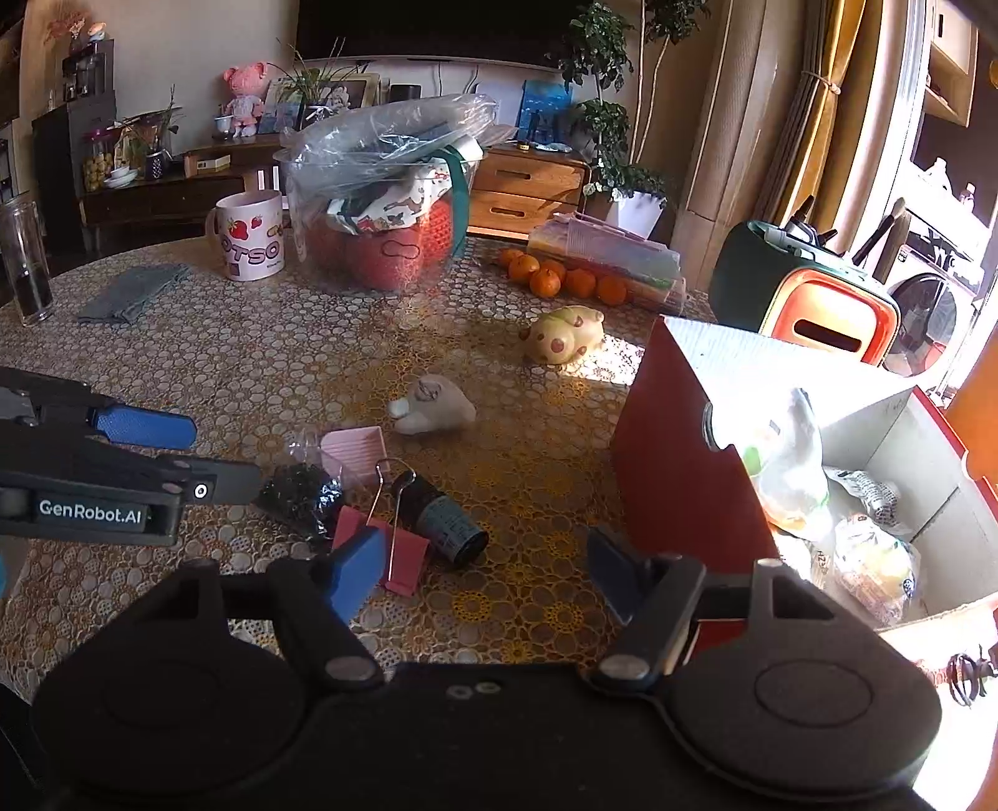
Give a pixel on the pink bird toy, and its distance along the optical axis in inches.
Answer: no pink bird toy visible
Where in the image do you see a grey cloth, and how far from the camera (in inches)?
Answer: (135,300), 16.0 inches
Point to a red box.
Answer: (687,462)
